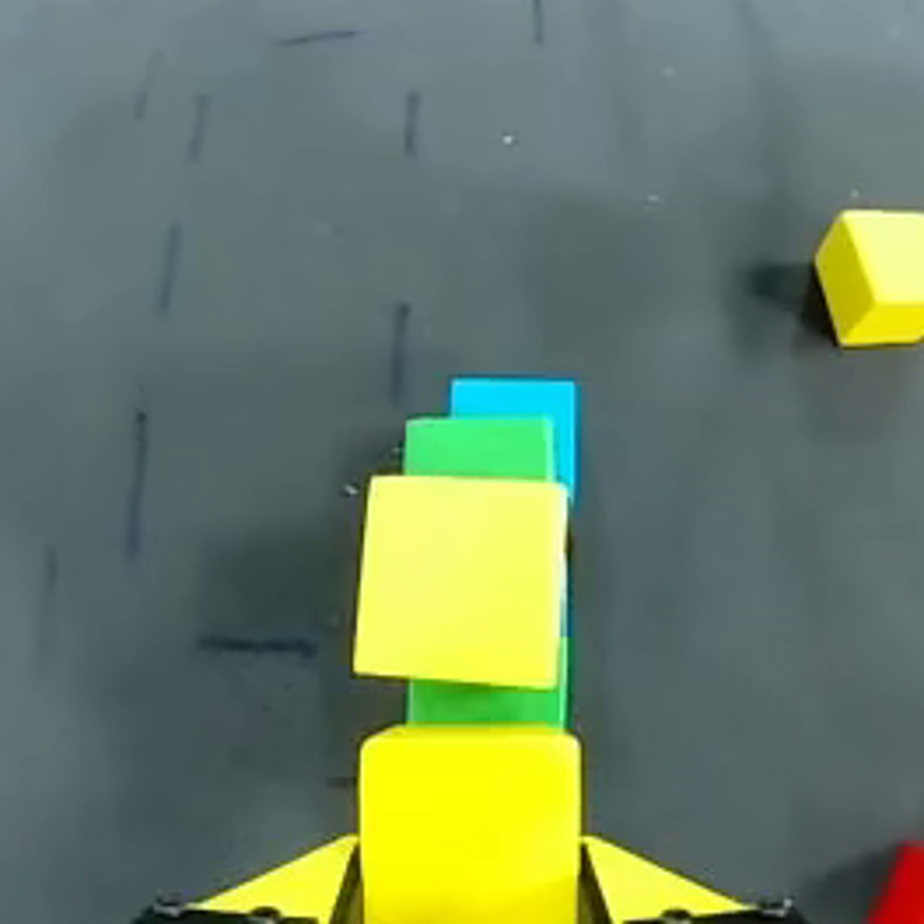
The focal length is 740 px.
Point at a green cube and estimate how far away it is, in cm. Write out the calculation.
Pixel: (439, 446)
Opposite edges: (404, 448), (554, 448)
Apparent size = 554 - 404 = 150 px
Real size ~ 3.0 cm
Depth = focal length * real size / apparent size = 740 * 3.0 / 150 = 14.8 cm
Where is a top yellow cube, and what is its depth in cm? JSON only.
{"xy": [880, 264], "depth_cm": 16.7}
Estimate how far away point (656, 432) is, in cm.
19.9
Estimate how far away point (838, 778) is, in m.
0.181
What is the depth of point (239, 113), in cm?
23.3
